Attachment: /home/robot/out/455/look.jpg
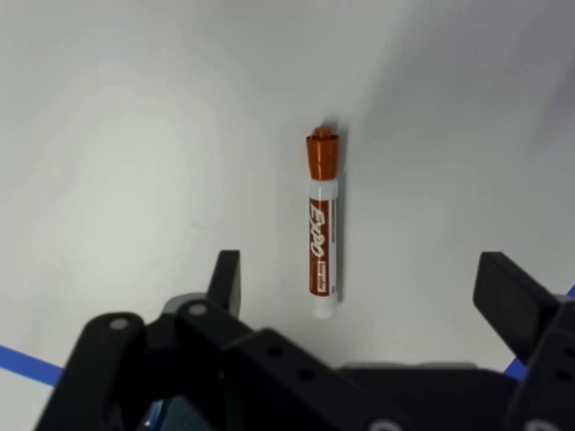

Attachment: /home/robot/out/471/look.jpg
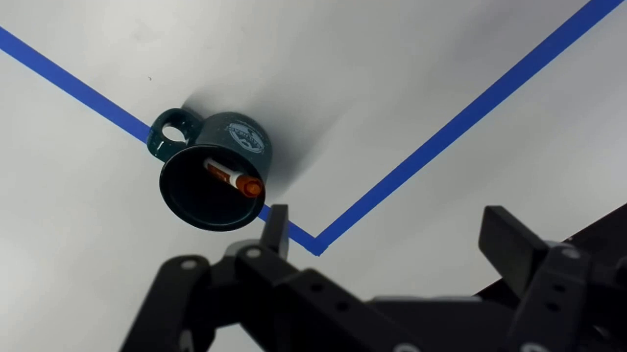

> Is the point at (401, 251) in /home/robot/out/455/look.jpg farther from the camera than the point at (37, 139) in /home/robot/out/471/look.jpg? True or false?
false
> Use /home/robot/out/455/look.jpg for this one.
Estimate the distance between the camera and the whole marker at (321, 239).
270 mm
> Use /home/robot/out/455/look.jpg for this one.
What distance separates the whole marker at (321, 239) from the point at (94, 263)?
158 mm
